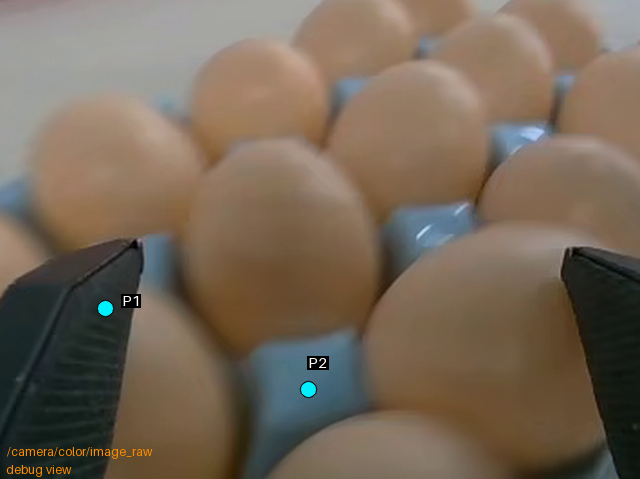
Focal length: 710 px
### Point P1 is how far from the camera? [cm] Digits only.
8.5

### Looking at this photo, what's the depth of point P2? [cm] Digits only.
11.3

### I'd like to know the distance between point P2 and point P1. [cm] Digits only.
4.0

